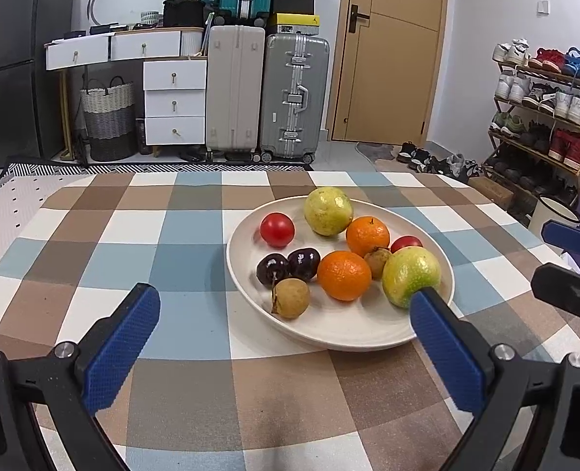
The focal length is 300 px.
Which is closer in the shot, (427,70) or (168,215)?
(168,215)

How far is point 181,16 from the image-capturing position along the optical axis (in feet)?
4.85

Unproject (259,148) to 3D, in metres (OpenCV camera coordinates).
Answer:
(-0.212, -0.598, 2.004)

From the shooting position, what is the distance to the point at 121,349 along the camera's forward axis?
78 mm

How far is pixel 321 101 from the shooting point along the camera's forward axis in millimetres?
1817

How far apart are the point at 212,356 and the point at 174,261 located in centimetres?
13.5

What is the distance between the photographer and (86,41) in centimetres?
132.5

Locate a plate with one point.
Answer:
(356, 333)

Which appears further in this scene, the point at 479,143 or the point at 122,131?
the point at 479,143

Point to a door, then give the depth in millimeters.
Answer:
(390,21), 2096 millimeters

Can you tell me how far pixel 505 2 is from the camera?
1.43 metres

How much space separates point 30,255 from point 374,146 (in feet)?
9.17

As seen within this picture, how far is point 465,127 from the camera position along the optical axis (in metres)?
2.33

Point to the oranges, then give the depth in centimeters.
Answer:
(346, 276), 28.4 centimeters

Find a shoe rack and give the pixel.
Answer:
[546,113]

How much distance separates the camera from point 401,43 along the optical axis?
223.3 centimetres

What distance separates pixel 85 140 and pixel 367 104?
8.231 ft

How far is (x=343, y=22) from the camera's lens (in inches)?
81.48

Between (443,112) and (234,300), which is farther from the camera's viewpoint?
(443,112)

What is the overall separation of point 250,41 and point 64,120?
4.846 feet

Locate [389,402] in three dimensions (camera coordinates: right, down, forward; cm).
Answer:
(8.1, 14.0, 21.1)

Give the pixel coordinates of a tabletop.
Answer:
[175,386]
